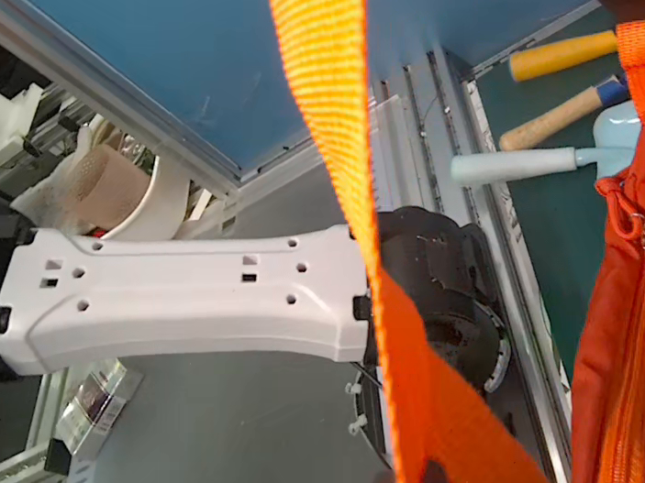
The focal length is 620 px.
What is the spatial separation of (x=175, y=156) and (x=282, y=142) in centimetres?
12.0

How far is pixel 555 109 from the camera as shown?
49.9cm

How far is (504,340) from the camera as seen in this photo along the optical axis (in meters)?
0.45

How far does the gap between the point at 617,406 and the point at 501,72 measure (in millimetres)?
334

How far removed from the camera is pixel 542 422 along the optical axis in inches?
16.38

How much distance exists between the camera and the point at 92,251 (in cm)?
34.7

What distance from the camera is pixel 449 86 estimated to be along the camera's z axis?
60.6 centimetres

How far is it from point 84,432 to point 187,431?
0.428 ft

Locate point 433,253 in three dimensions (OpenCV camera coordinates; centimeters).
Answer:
(6.7, 0.5, 36.1)

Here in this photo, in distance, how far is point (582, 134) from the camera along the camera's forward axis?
1.604 ft

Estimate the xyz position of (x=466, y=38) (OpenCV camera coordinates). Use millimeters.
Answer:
(157, -205, 630)

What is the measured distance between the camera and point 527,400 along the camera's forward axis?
0.43 metres

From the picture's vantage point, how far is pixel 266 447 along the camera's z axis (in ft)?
1.84

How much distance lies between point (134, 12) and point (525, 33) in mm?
397

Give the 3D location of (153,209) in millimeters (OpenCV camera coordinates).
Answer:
(-189, -40, 736)

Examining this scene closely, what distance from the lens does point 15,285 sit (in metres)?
0.34
